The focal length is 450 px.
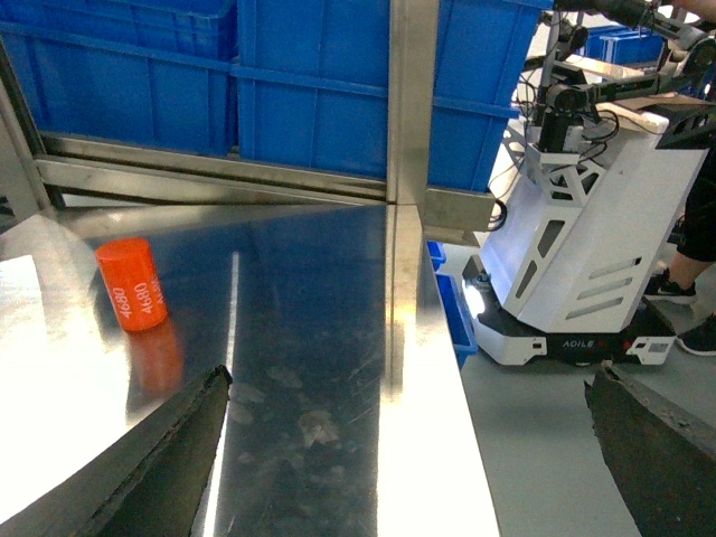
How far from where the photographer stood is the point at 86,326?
0.459 m

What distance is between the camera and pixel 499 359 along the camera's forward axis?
1.543 meters

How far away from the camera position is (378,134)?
773 millimetres

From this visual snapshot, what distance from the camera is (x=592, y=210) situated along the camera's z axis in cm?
135.2

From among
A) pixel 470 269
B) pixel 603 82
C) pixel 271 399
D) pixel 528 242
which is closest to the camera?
pixel 271 399

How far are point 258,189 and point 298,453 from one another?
529mm

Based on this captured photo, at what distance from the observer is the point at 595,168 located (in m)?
1.296

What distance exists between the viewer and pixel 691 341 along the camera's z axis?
1628 millimetres

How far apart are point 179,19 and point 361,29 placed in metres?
0.307

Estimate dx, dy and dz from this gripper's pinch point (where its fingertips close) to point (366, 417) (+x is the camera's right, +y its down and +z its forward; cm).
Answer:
(-0.7, 9.0, 25.8)

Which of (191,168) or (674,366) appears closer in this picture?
(191,168)

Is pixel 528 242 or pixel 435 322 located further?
pixel 528 242

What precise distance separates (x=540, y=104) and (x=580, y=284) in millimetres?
590

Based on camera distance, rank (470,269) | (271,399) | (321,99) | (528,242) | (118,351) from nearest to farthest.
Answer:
1. (271,399)
2. (118,351)
3. (321,99)
4. (528,242)
5. (470,269)

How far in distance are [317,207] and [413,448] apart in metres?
0.492

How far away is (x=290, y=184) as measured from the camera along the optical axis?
78.2 cm

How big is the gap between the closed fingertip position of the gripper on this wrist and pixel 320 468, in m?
0.249

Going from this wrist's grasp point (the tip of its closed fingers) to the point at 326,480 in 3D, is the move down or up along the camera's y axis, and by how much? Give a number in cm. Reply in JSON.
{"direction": "down", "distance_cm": 11.9}

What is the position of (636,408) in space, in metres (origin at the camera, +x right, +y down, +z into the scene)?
(0.050, 0.024, 0.081)

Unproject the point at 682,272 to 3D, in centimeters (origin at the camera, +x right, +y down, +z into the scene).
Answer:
(130.6, -2.0, 181.0)

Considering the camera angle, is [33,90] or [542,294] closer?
[33,90]

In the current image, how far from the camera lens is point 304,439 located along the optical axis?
0.342 m

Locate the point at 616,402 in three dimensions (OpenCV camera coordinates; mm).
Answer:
(49, 24, 86)

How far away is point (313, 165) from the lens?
0.804 metres

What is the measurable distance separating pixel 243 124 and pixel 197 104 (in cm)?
11.0

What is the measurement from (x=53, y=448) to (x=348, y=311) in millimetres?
280

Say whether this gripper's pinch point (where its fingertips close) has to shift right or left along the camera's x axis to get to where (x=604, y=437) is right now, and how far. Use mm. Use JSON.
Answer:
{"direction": "right", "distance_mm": 41}
